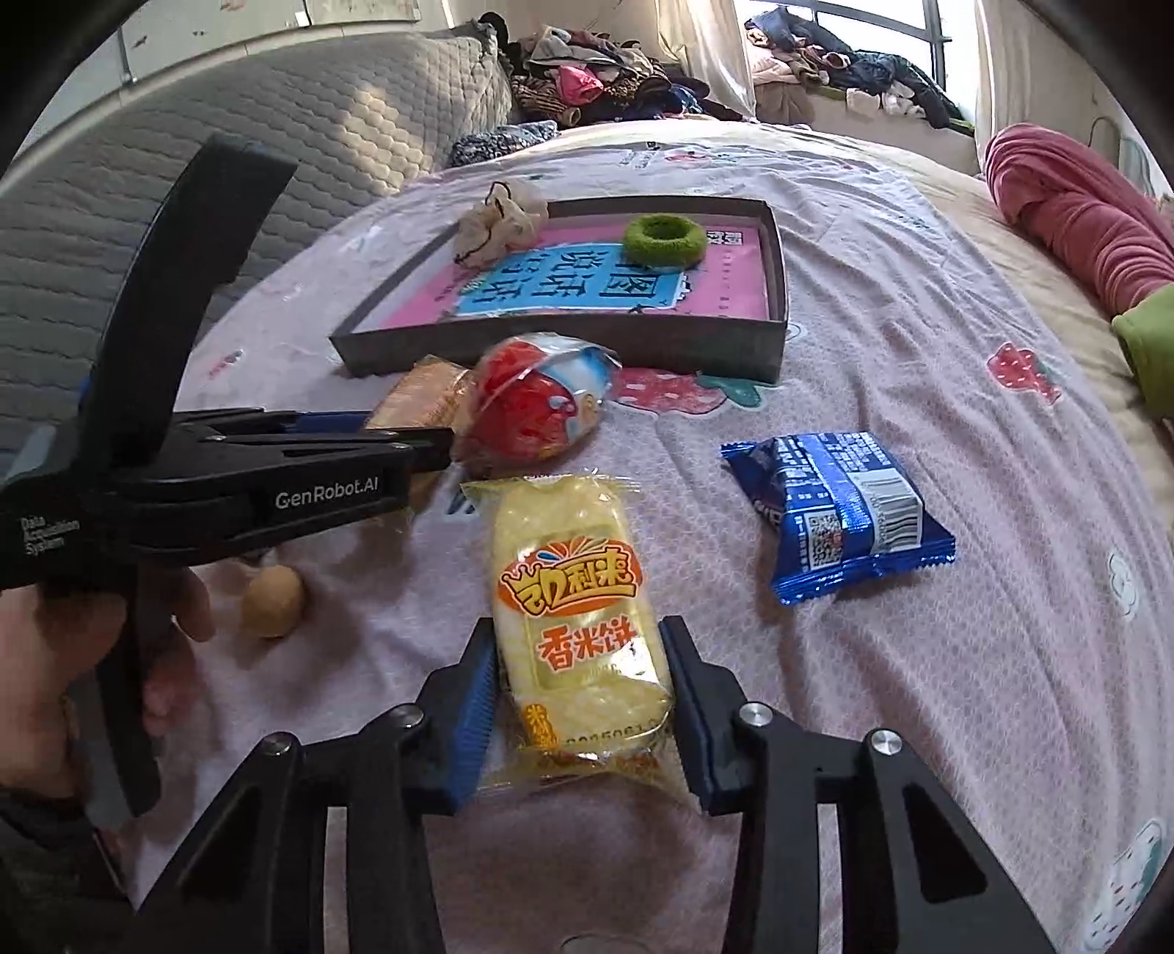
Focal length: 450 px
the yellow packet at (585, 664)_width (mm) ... 37
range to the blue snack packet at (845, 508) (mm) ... 122
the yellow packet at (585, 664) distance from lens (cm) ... 10
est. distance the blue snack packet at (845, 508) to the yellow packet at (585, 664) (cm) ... 9
